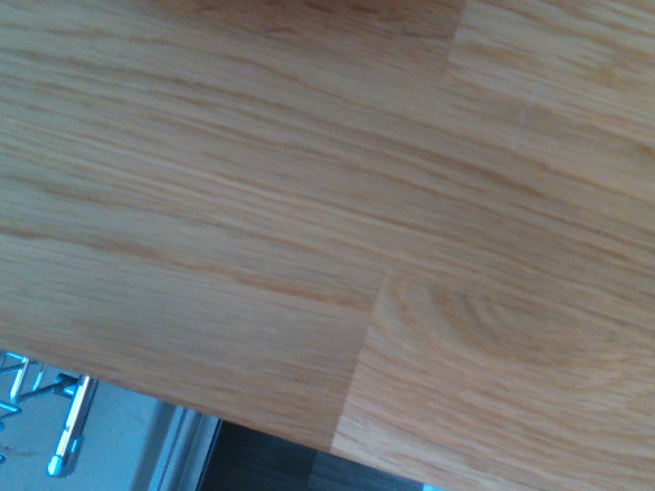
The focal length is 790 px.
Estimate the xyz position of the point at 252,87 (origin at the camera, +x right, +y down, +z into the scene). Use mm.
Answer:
(-20, -43, 212)

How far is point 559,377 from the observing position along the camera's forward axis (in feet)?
0.681

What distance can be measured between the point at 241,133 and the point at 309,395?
0.239 feet

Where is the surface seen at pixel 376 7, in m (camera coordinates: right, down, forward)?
(0.013, -0.064, 0.211)

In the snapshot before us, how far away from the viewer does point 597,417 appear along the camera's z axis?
0.207m

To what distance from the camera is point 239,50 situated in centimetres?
21.3

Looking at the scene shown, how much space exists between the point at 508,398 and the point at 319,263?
61 mm

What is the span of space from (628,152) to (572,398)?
0.066m

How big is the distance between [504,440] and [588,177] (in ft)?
0.239

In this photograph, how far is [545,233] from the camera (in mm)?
208

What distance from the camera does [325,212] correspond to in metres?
0.211

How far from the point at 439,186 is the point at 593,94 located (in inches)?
1.84

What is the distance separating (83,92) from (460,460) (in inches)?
5.54

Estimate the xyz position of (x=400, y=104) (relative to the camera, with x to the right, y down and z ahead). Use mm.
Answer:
(20, -38, 210)

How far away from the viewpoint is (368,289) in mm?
210

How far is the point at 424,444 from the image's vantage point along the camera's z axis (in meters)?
0.209

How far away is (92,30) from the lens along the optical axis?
215 mm

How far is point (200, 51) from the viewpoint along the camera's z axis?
0.213 meters
